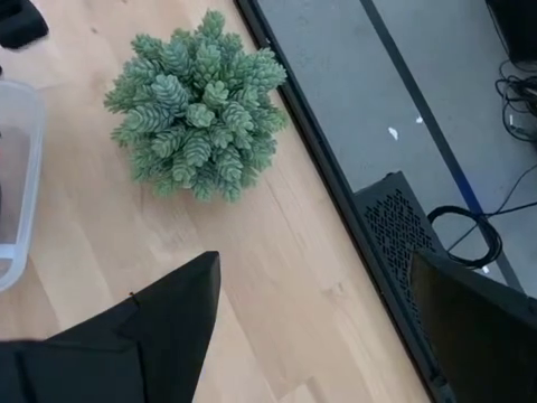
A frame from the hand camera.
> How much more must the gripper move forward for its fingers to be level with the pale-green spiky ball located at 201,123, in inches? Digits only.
6.6
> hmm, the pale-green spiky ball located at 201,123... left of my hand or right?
left
